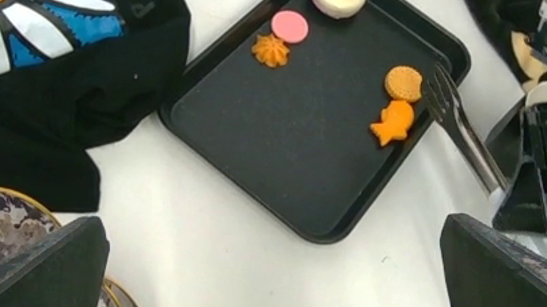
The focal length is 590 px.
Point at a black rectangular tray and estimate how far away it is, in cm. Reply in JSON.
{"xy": [273, 121], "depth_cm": 63.8}
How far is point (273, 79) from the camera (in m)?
0.663
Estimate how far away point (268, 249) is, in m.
0.572
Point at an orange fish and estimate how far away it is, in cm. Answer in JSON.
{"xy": [397, 117], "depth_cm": 66.5}
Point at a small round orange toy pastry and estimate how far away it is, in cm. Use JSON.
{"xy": [269, 49], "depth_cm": 67.2}
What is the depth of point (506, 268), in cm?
10.7
